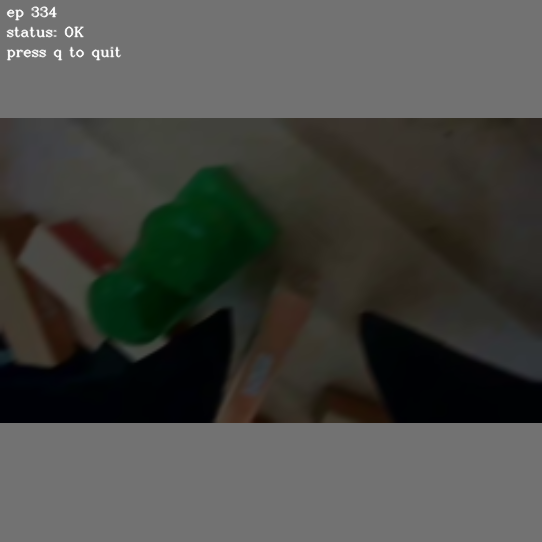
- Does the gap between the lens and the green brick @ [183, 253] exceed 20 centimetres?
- No
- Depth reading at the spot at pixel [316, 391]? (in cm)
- 13.3 centimetres
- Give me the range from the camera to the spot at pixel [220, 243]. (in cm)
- 8.2 centimetres
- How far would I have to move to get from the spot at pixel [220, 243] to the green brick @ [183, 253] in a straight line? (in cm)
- 1.1 centimetres
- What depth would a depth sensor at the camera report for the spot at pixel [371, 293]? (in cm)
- 10.8 centimetres
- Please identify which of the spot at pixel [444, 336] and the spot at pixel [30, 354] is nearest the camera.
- The spot at pixel [444, 336]
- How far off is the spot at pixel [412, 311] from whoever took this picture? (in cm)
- 10.8 centimetres
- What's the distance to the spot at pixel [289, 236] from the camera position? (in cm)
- 10.5 centimetres
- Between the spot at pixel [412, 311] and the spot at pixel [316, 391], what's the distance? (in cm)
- 6.0 centimetres
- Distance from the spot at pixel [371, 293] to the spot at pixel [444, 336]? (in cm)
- 3.5 centimetres
